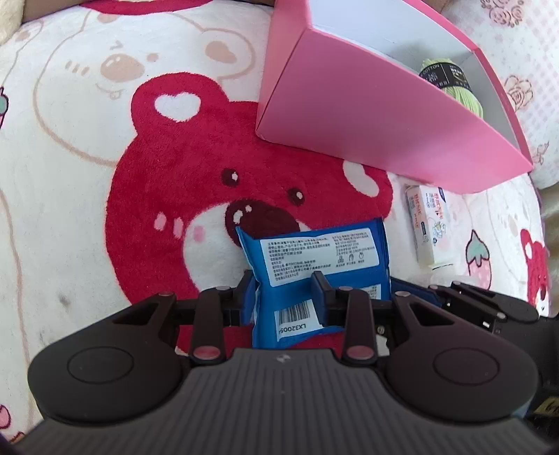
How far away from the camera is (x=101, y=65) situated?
6.82 inches

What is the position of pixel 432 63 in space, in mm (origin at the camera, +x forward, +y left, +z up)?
(251, -193, 195)

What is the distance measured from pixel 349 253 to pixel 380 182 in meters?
0.094

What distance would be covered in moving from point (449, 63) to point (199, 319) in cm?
36.2

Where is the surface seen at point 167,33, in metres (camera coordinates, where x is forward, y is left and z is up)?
(0.204, 0.119, 0.190)

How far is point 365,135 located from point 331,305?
0.131 meters

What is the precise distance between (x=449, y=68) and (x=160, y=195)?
1.121 feet

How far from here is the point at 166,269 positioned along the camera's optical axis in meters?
0.151

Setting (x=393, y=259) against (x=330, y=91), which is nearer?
(x=330, y=91)

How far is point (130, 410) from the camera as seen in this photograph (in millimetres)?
36

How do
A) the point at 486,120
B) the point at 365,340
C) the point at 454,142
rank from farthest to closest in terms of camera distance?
the point at 486,120
the point at 454,142
the point at 365,340

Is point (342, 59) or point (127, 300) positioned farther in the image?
point (127, 300)

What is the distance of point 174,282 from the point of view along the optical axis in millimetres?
151

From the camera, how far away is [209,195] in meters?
0.174

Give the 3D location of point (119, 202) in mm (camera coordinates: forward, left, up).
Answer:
(152, 110, 9)

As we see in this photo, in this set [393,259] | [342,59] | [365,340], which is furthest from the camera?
[393,259]

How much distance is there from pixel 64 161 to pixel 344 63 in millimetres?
203

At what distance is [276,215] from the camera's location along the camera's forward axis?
0.186m

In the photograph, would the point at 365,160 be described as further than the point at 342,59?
Yes

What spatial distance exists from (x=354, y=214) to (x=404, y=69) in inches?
4.91

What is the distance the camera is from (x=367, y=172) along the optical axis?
0.757ft

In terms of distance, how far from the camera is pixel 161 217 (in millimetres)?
160

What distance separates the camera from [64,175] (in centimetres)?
14.1
